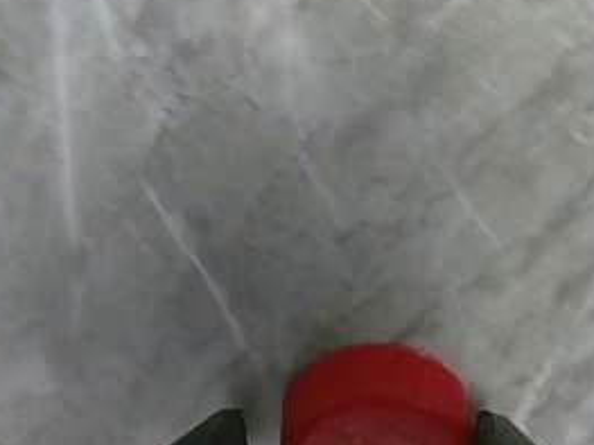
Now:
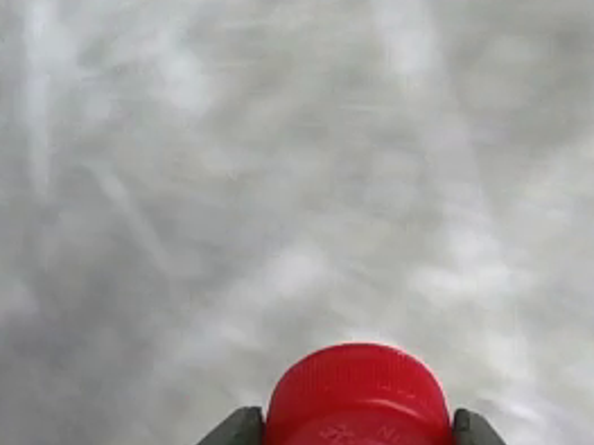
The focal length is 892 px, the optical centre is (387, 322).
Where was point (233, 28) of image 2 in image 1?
out of view
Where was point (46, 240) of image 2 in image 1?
[72, 294]
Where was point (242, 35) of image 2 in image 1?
[392, 2]
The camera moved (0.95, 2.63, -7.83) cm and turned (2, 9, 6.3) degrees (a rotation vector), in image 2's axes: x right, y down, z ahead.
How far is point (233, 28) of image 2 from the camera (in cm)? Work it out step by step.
Match in image 1: out of view, so can't triangulate
Depth ~ 19.4 cm
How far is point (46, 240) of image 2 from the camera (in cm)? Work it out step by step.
Match in image 1: (72, 294)
Lens distortion: small
With the camera's turn undone = (72, 294) rotated by (-2, -9, -6.3) degrees = (-96, 370)
Shift in x = -96 - 46 = -142 px
Pixels from centre = -96 - 387 = -483 px
Depth = (focal length * move right - pixels from centre * move ahead) / shift = (892 * 0.95 - (-483) * (-7.83)) / (-142) = (847.4 - 3781.89) / (-142) = -2934.49 / (-142) = 20.7 cm
